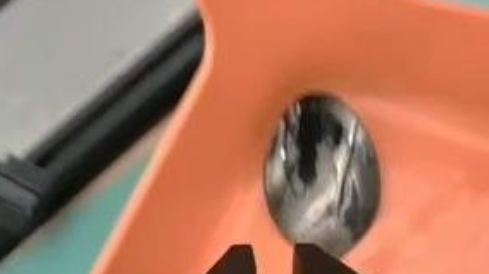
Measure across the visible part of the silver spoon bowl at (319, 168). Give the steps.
True size ≈ 3.8 cm
Edges: (268, 154), (379, 191)
Size in pixels = √((379 - 268)² + (191 - 154)²) = 117 px
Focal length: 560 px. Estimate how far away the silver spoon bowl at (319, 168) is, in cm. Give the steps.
Depth = focal length · true size / size in pixels = 560 · 3.8 / 117 = 18.2 cm
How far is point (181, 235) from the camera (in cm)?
18.6
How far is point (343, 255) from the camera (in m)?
0.188
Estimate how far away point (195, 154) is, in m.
0.181
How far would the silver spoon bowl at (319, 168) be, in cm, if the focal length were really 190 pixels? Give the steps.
Depth = focal length · true size / size in pixels = 190 · 3.8 / 117 = 6.2 cm
